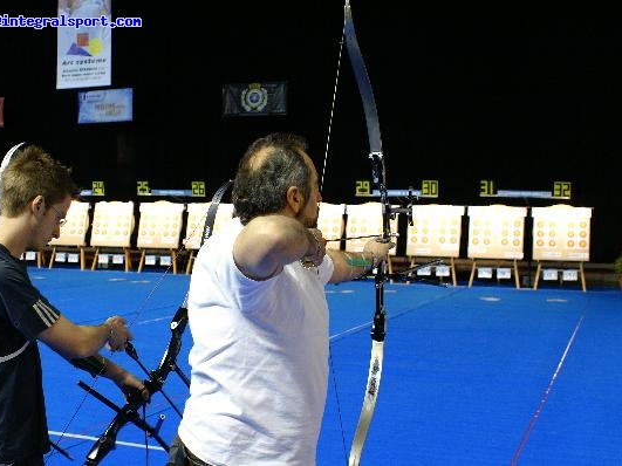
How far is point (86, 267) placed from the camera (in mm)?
13866

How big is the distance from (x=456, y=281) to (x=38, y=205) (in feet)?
34.2

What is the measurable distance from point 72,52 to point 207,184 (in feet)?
11.7

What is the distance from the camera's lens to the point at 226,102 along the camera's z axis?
1315 centimetres

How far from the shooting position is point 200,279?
142 cm

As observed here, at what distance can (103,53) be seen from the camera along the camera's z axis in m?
13.6

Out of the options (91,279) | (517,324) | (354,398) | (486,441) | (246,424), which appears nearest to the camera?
(246,424)

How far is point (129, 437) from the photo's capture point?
10.7ft

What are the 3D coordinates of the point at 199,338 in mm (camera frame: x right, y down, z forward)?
(-205, 195, 1432)

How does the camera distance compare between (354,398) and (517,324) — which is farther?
(517,324)

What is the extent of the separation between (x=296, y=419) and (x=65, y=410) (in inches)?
102

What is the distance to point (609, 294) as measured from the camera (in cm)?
984

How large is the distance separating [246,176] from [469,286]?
964 centimetres

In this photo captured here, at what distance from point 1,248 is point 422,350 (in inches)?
161

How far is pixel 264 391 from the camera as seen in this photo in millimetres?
1366

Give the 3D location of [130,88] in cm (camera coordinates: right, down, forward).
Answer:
(-325, -261, 1398)

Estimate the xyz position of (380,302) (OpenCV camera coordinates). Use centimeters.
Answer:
(20, 20, 221)

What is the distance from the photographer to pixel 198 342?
1.44 meters

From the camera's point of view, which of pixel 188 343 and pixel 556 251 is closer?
pixel 188 343

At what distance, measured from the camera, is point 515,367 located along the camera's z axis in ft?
16.0

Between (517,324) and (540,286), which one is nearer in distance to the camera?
(517,324)

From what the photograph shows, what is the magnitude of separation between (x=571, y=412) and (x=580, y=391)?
50cm

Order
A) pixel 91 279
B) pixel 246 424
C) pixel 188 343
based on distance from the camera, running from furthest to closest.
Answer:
pixel 91 279, pixel 188 343, pixel 246 424
